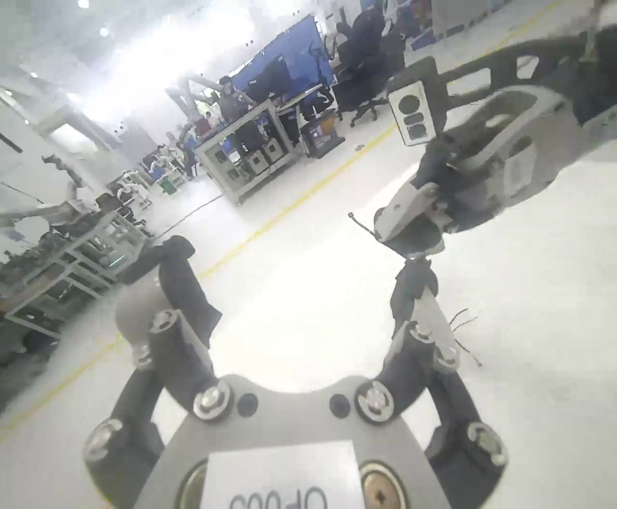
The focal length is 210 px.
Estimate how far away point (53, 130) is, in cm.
459.7
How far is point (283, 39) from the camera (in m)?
3.249
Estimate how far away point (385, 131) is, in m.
2.627
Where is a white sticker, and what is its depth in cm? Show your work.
Pixel: (314, 476)
Edges: (206, 475), (359, 475)
Apparent size = 359 - 206 = 153 px
Physical size: about 3.3 cm
Distance from the camera = focal length * physical size / apparent size = 210 * 3.3 / 153 = 4.5 cm
